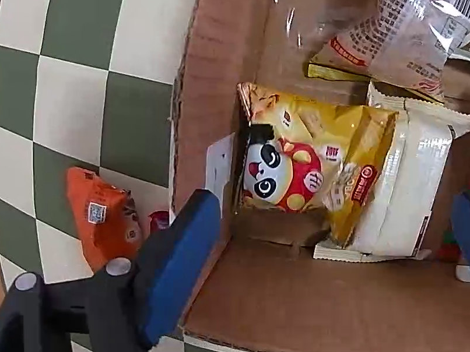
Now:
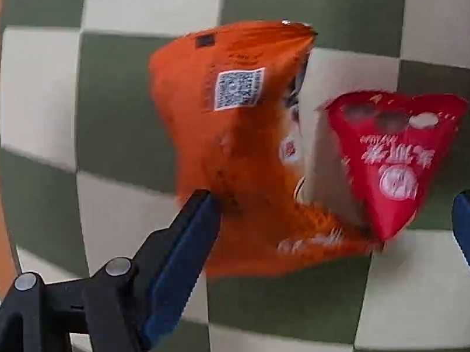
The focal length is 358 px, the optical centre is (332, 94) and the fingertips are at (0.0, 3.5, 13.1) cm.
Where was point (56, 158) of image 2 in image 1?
[24, 208]
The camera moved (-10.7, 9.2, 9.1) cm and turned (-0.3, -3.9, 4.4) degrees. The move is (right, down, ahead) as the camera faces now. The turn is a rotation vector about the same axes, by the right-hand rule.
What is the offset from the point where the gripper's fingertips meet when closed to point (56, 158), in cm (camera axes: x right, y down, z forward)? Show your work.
Same point in image 1: (24, 208)
Lens distortion: too large to triangulate
Estimated depth ≈ 16.2 cm
Right of the camera ≈ -16.3 cm
Down from the camera ≈ 3.8 cm
From the fingertips = (right, down, depth) - fingertips = (-16.3, 3.8, 16.2) - (0.0, 3.5, 13.1) = (-16.3, 0.3, 3.1) cm
Between the fingers? no
